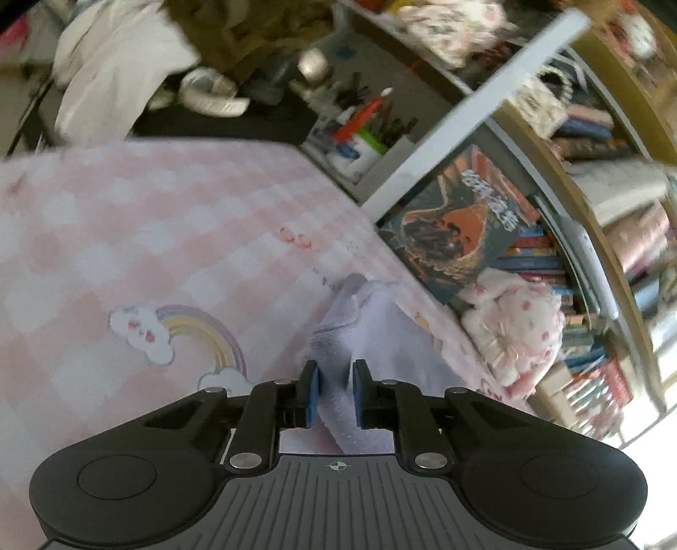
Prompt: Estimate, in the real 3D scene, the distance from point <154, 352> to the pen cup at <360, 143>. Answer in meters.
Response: around 0.529 m

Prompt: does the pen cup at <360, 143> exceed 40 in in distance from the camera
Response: no

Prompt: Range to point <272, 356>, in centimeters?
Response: around 20.1 cm

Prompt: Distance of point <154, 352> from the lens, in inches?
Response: around 5.6 in

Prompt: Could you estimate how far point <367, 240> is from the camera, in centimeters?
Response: around 46.6 cm

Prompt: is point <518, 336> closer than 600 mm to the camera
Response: yes

